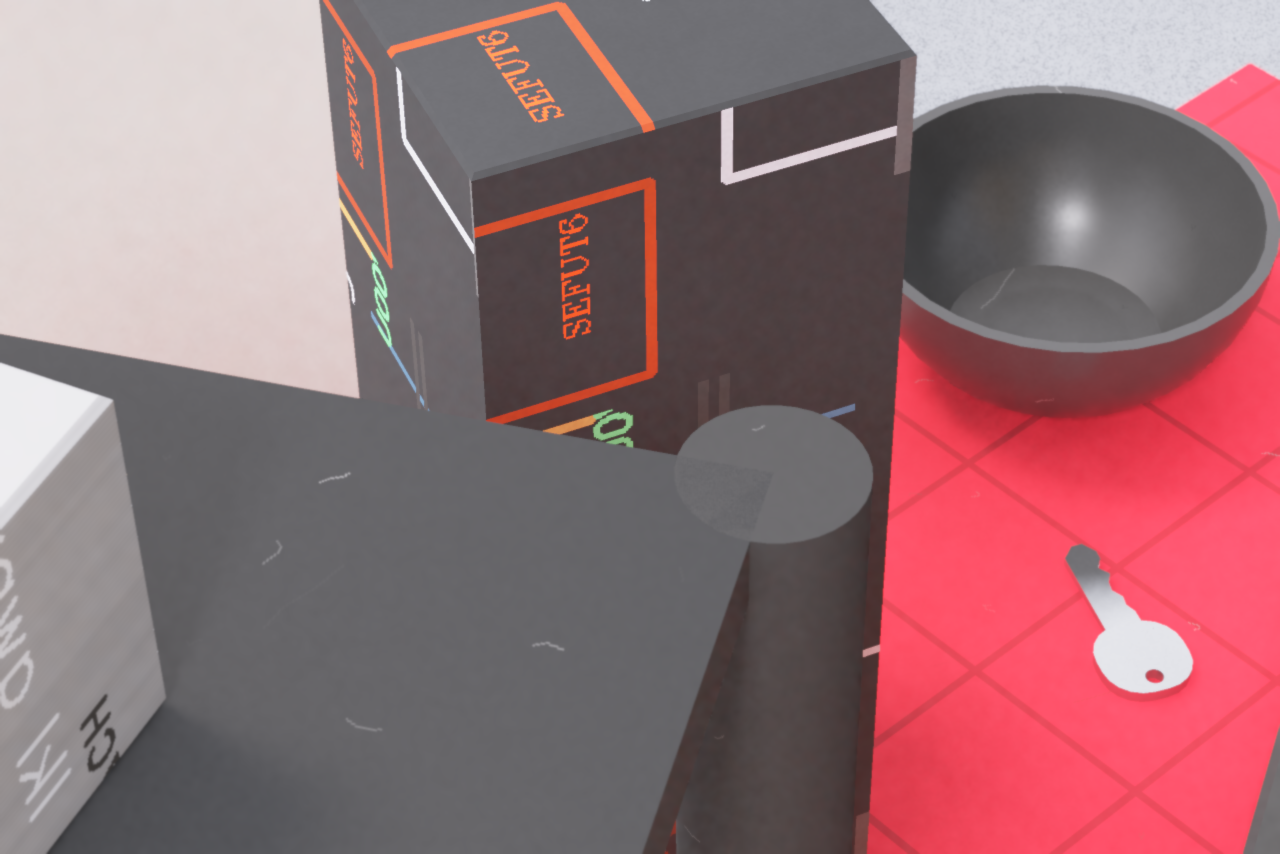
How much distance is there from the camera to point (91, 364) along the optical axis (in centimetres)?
29.9

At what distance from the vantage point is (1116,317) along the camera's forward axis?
0.704 meters

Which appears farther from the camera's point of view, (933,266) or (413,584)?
(933,266)

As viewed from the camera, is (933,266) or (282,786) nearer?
(282,786)

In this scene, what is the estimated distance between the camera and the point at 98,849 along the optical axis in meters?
0.254

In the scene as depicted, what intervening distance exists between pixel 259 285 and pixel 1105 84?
48.29 inches

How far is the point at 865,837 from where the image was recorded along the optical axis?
57.9 cm

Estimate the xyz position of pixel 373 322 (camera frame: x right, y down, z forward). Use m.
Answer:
(-0.046, -0.018, 0.517)

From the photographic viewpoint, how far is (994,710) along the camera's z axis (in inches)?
24.47

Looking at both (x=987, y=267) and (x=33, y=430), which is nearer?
(x=33, y=430)

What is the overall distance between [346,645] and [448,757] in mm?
16

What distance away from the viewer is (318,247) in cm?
90.3

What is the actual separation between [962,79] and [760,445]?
1.773 metres

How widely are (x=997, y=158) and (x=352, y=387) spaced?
0.971 feet

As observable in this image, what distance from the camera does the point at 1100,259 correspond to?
28.16 inches

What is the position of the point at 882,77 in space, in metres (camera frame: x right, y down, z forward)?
(0.036, -0.052, 0.453)

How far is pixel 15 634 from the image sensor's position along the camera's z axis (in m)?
0.237
